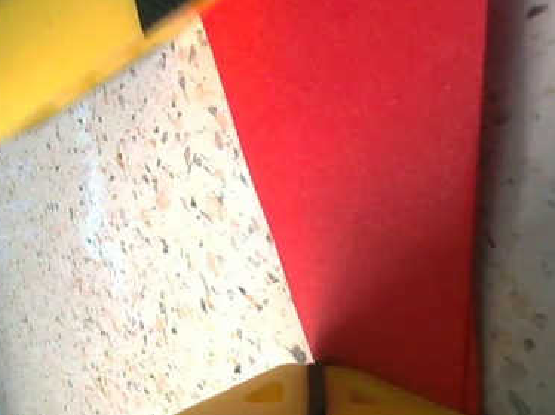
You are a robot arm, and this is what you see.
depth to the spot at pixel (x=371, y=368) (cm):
8.5
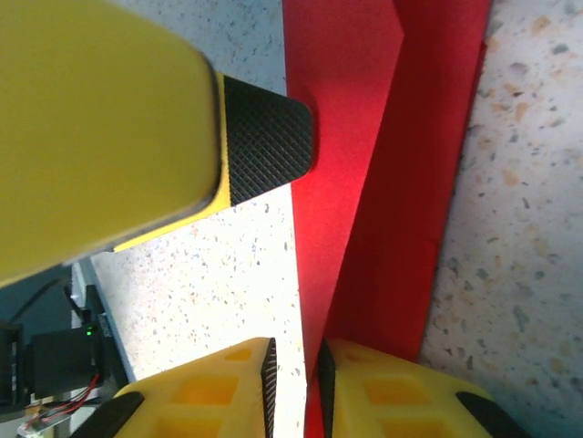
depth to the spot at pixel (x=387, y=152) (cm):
7.9
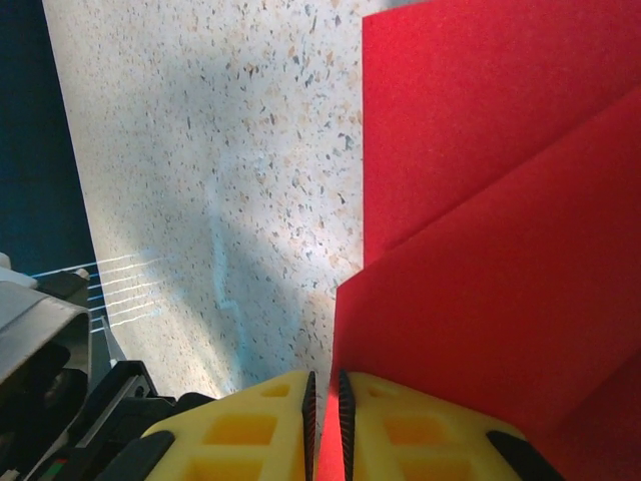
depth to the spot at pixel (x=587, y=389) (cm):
6.0
